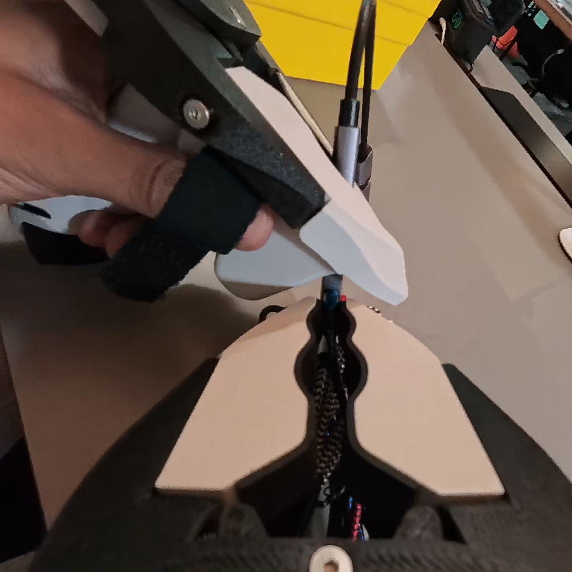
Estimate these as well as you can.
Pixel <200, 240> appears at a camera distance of 4.4 in.
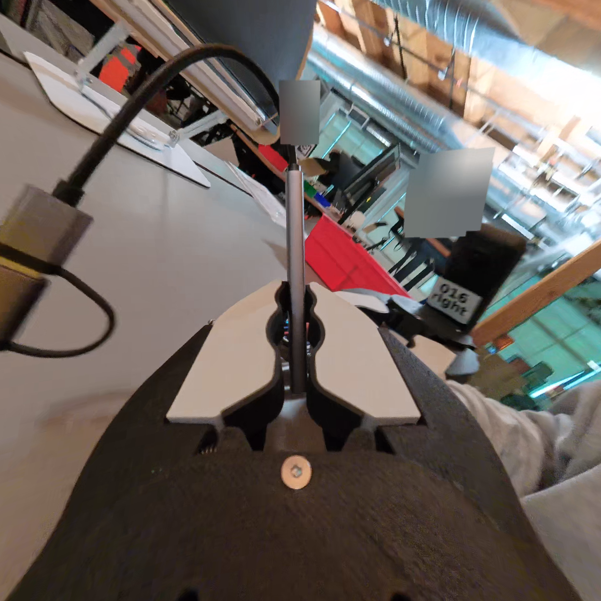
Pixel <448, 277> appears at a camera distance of 8.6 in.
